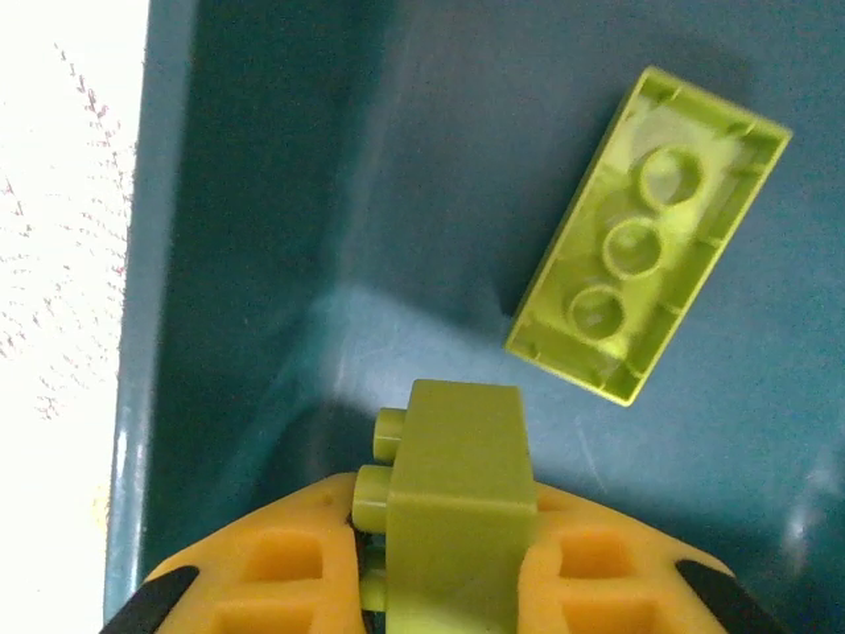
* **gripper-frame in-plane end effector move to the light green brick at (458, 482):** right: 0.3 centimetres / up: 2.2 centimetres
